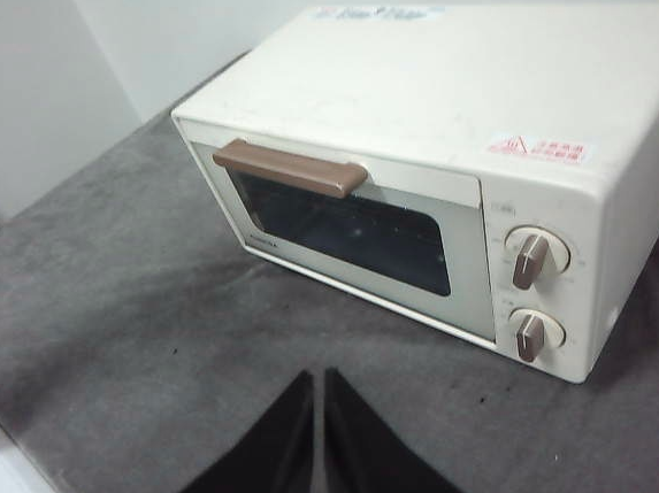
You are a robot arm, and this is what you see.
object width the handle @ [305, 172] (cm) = 2
